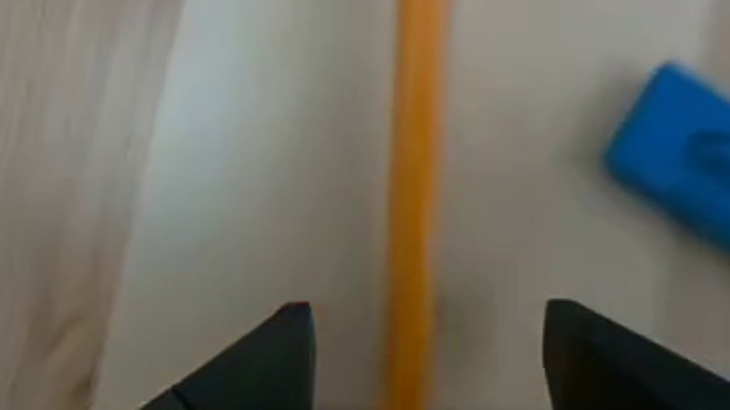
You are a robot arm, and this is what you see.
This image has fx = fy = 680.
Is point <209, 377> farther from the camera than point <249, 238>? True or false?
=> false
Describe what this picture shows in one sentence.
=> A blurry close-up shows a long orange stick, like a pencil, on a pale sheet over a wood-grain surface, with two dark gripper fingers at the bottom and part of a blue object on the right.
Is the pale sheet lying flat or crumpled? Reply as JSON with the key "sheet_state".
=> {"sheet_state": "flat"}
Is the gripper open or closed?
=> It is open.
What's the straight distance from point <249, 238> over to the orange pencil @ <419, 146>? Reply in plain English.
=> Point <249, 238> and the orange pencil @ <419, 146> sit about 0.033 m from each other.
Estimate the distance between the camera and point <70, 49>. Reply in plain English.
=> Point <70, 49> is at a depth of 0.112 m.
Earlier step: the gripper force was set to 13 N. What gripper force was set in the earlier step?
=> The gripper force was set to 13 N.
